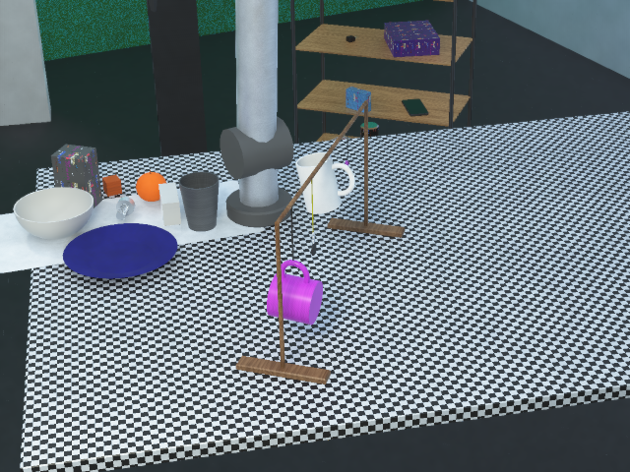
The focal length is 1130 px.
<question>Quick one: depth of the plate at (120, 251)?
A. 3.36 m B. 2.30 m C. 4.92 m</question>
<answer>B. 2.30 m</answer>
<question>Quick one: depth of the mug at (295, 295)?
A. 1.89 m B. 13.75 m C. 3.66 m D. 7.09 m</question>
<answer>A. 1.89 m</answer>
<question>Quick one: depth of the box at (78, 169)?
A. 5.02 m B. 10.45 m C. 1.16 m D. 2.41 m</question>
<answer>D. 2.41 m</answer>
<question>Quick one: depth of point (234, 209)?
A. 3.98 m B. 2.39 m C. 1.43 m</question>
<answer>B. 2.39 m</answer>
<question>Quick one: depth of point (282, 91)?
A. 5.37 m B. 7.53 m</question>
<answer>A. 5.37 m</answer>
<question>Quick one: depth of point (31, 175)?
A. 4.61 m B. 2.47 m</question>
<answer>A. 4.61 m</answer>
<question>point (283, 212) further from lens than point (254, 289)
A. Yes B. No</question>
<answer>B. No</answer>
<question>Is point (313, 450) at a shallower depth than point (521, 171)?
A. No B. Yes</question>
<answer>A. No</answer>
